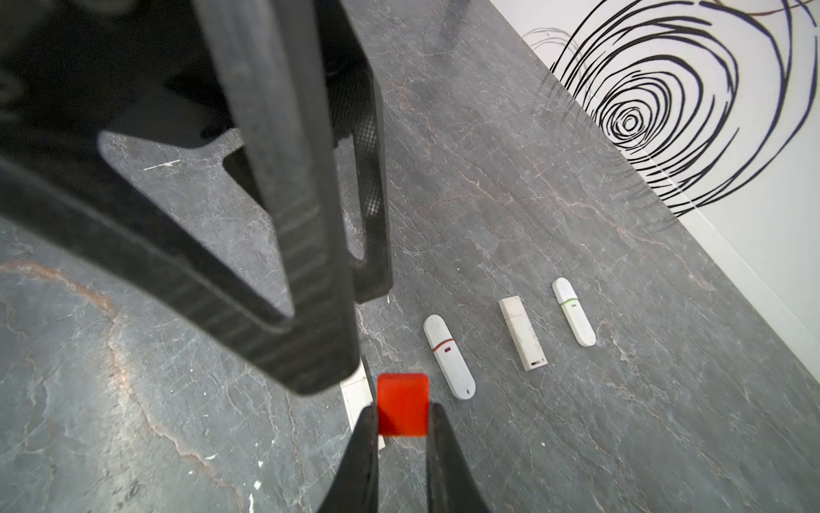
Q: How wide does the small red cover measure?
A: 0.6 in
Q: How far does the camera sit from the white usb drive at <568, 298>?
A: 10.5 in
